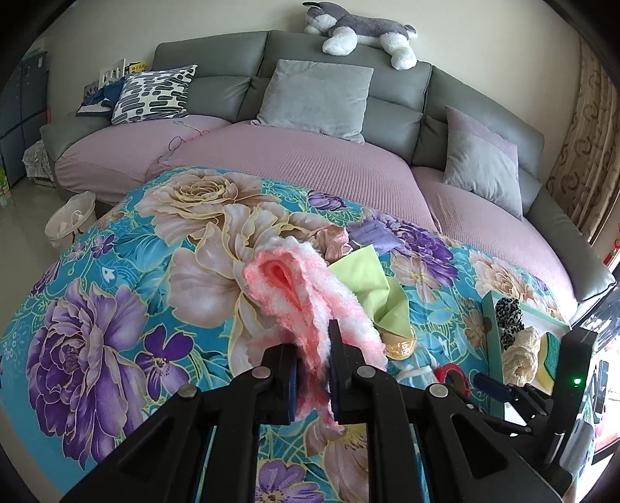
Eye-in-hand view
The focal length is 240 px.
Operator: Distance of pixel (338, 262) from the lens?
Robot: Approximately 245 mm.
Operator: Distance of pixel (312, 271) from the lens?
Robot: Approximately 119 mm.
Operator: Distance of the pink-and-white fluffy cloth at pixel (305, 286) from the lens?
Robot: Approximately 113 mm.
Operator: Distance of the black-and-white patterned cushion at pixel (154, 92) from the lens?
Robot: Approximately 666 mm.
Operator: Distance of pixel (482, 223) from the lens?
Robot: Approximately 538 mm.
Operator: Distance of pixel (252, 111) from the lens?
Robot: Approximately 861 mm.
